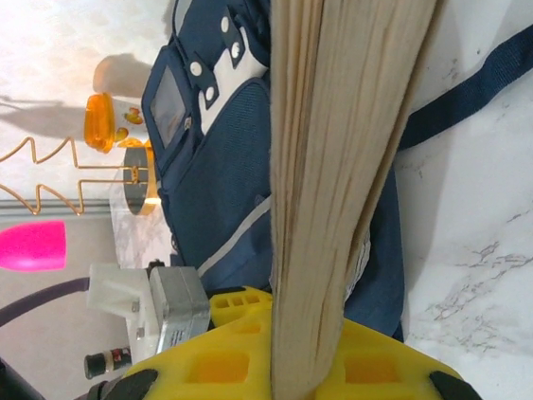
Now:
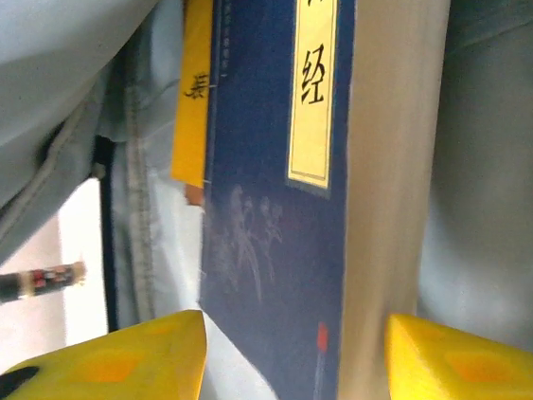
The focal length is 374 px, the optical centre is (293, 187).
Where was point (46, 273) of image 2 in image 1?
[123, 350]
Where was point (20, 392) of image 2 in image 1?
on the gripper
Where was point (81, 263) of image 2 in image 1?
hidden
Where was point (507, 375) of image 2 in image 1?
on the gripper
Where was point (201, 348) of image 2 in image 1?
on the gripper
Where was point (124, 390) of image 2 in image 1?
on the gripper
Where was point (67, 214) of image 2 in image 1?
hidden
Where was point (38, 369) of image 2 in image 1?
on the gripper
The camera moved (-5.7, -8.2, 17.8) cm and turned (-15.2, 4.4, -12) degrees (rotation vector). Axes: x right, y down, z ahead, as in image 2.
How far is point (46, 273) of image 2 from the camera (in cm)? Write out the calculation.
In image 1: (123, 350)
Lens distortion: small
Without the rotation = (123, 350) rotated by (15.2, -4.4, 12) degrees = (80, 207)
Parallax in y = 207 − 273 = -66 px
Pixels from centre = 207 − 187 = 20 px
Depth = (focal length × move down − pixels from centre × move ahead) ÷ parallax = (374 × (-8.2) − 20 × 17.8) ÷ (-66) = (-3066.8 − 356) ÷ (-66) = -3422.8 ÷ (-66) = 51.9 cm
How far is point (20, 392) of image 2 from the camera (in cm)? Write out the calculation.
In image 1: it moves with the camera, so can't triangulate
Depth ≈ 5.7 cm
